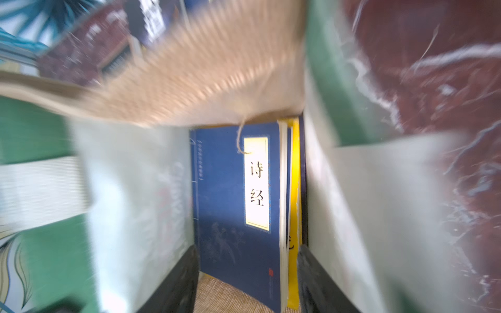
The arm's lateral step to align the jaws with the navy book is 0.7 centimeters left.
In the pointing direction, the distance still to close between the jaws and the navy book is 10.4 centimeters.
